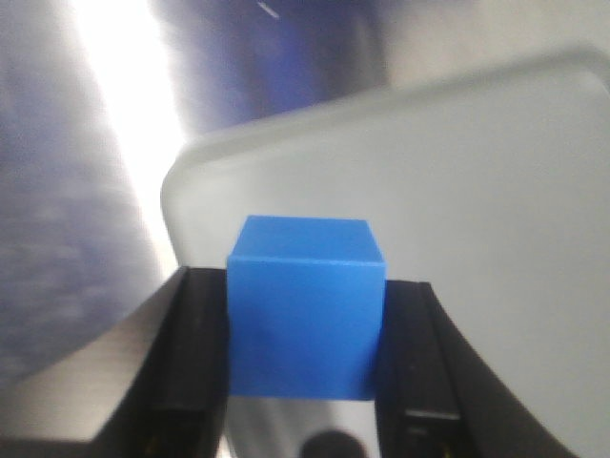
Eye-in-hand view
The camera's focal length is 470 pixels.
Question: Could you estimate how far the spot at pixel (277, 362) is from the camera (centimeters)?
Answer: 10.3 centimeters

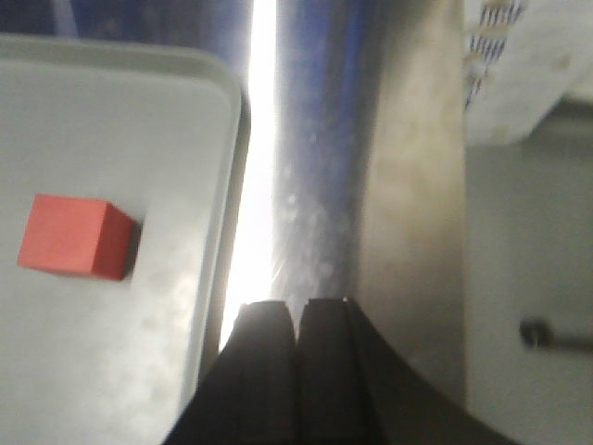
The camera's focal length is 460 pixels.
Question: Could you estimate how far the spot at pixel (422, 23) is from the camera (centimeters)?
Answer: 28.1 centimeters

